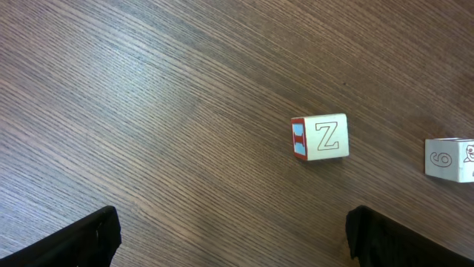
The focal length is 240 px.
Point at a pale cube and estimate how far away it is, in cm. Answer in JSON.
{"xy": [320, 130], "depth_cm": 16.3}
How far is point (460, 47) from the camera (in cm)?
20.4
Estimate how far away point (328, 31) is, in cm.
19.3
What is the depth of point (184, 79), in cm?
18.4
